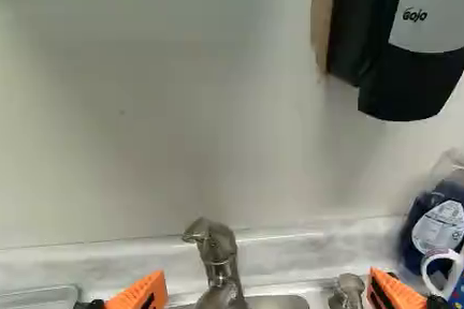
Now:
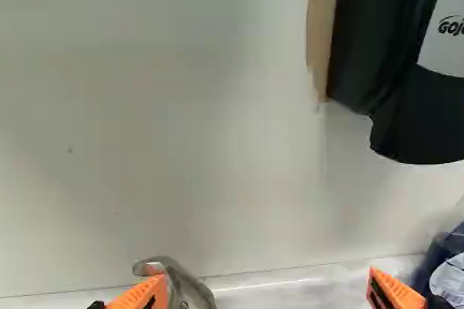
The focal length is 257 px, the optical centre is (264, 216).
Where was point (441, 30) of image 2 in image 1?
[405, 18]
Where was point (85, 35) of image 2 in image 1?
[139, 21]
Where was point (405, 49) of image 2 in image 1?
[380, 32]
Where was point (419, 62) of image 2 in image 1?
[390, 41]
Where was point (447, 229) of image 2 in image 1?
[427, 189]
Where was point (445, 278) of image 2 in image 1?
[424, 230]
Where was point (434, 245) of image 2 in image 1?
[415, 204]
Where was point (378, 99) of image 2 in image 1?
[363, 71]
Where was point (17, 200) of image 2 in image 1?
[74, 157]
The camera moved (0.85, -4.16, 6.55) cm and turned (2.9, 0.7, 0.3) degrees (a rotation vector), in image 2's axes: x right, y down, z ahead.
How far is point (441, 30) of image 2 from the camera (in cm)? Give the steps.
Same point in image 1: (405, 18)
Lens distortion: small
Without the rotation = (405, 18) rotated by (-2.9, -0.7, -0.3) degrees = (395, 38)
Parallax in x = 395 - 441 = -46 px
Pixels from centre = 395 - 264 = 131 px
Depth = (focal length * move right - pixels from centre * move ahead) / parallax = (257 * 0.85 - 131 * 6.55) / (-46) = (218.45 - 858.05) / (-46) = -639.6 / (-46) = 13.9 cm
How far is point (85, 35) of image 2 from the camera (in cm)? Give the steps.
Same point in image 1: (139, 21)
Lens distortion: too large to triangulate
Depth by eye ~ 19.0 cm
